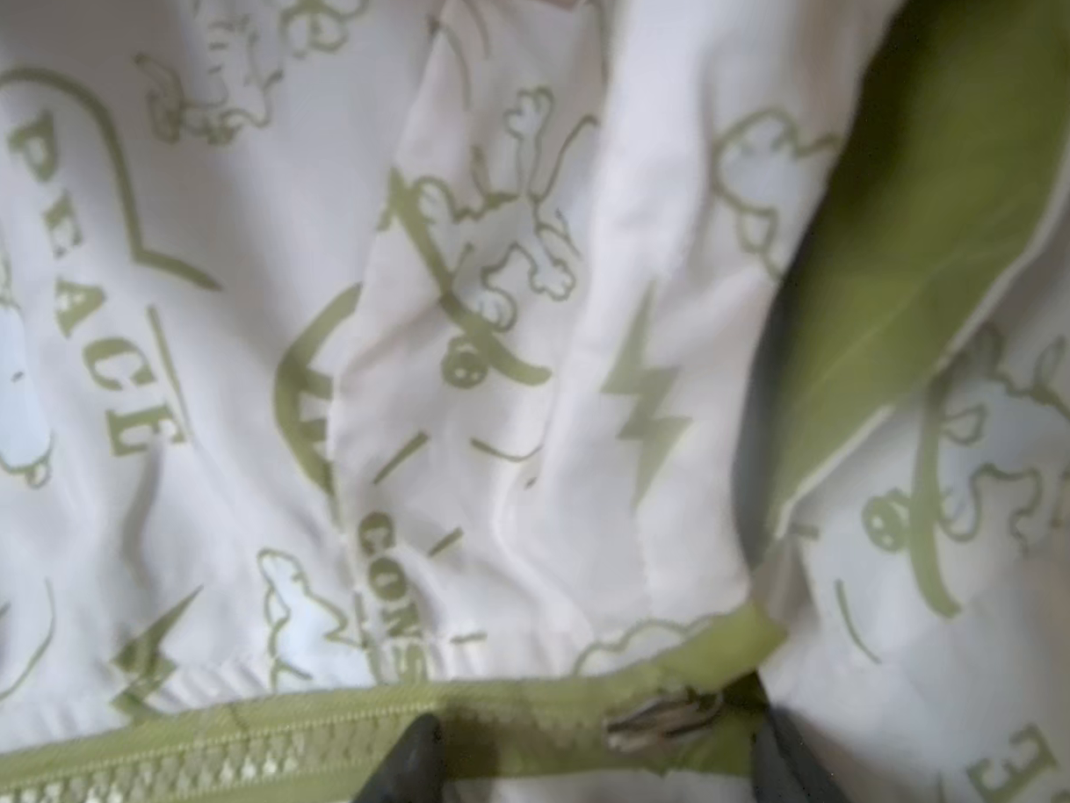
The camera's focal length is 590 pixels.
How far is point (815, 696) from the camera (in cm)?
9.0
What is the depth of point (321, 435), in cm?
9.1
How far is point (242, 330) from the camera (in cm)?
8.6
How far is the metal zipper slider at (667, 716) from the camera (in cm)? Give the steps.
Physical span: about 2.0 cm
Edges: (606, 742), (721, 695)
Span in pixels = sqrt((721 - 606)^2 + (742 - 695)^2) = 124 px
Depth = focal length * physical span / span in pixels = 590 * 2.0 / 124 = 9.5 cm
